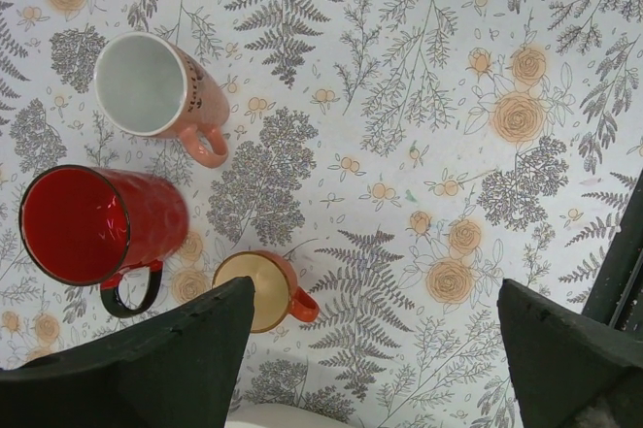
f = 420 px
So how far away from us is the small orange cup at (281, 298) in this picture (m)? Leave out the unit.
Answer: 0.32
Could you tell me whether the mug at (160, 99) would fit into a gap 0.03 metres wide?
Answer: Nope
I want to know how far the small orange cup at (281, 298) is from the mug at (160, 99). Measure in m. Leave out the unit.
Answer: 0.18
